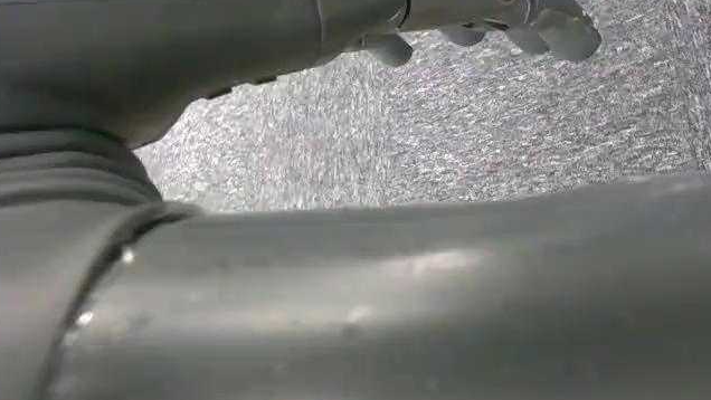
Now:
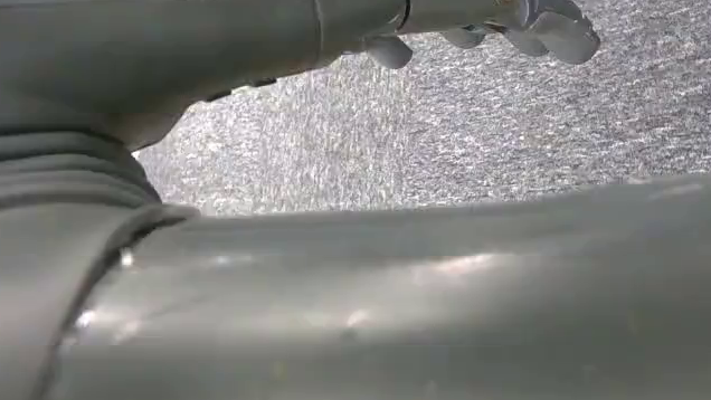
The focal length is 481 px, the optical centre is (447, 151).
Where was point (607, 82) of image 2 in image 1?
[574, 90]
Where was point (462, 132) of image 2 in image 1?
[441, 150]
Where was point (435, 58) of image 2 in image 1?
[410, 81]
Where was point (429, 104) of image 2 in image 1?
[408, 126]
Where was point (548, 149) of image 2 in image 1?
[523, 159]
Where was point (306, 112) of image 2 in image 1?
[290, 143]
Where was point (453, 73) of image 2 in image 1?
[428, 94]
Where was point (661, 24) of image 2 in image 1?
[618, 31]
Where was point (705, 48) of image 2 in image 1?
[661, 51]
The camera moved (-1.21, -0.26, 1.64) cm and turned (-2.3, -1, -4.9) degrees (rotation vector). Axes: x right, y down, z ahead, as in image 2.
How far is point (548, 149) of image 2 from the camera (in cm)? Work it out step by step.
In image 1: (523, 159)
Lens distortion: small
Corrected for the turn = (523, 159) rotated by (2.3, 1, 4.9) degrees = (531, 147)
Disparity in x = 531 − 548 = -17 px
Pixels from centre = 531 − 447 = 84 px
Depth = (focal length × move right − pixels from centre × move ahead) / disparity = (481 × (-1.21) − 84 × 1.64) / (-17) = (-582.01 − 137.76) / (-17) = -719.77 / (-17) = 42.3 cm
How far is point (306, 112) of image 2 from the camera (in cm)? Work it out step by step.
In image 1: (290, 143)
Lens distortion: small
Corrected for the turn = (290, 143) rotated by (2.3, 1, 4.9) degrees = (301, 111)
Disparity in x = 301 − 306 = -5 px, too small to triangulate
Estimated depth ≈ 57.1 cm
